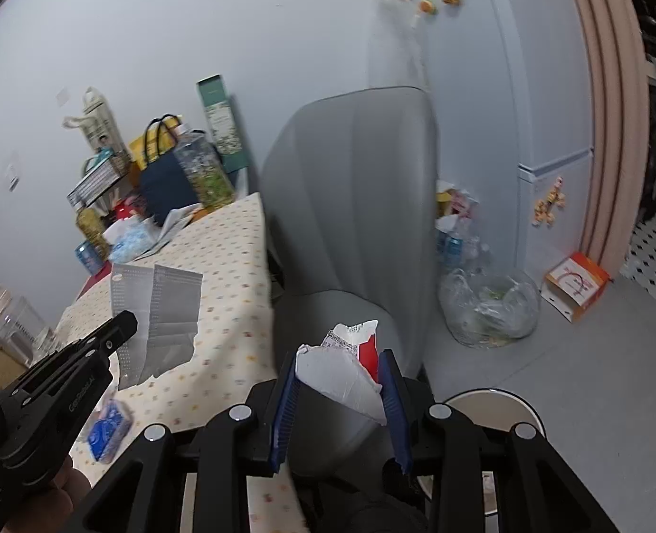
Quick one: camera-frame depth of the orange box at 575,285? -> about 82.6 cm
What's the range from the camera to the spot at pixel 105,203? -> about 81.3 cm
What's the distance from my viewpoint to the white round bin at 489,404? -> about 45.0 cm
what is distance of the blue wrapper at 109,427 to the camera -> about 21.7 cm
